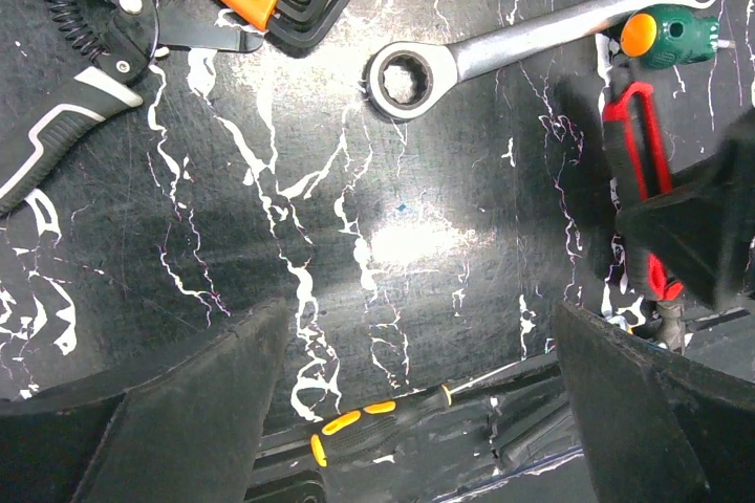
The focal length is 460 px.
How far in front of the tool tip does the silver wrench at pixel x=408, y=80 sit along the gripper's pointing direction, ignoring sideways offset in cm?
Answer:
13 centimetres.
